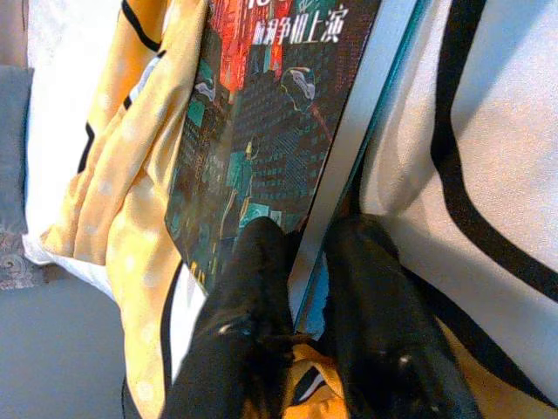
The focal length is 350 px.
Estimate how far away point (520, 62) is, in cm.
6.7
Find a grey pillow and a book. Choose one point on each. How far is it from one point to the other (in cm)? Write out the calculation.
Grey pillow: at (16, 78), depth ≈ 83.1 cm
Book: at (293, 72), depth ≈ 10.6 cm
Offset across the image ≈ 67.1 cm
Depth offset = 83.1 - 10.6 = 72.5 cm
Distance = sqrt(offset across the image^2 + depth offset^2) = sqrt(67.1^2 + 72.5^2) = 98.8 cm
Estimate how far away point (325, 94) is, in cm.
9.1
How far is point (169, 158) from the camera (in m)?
0.214
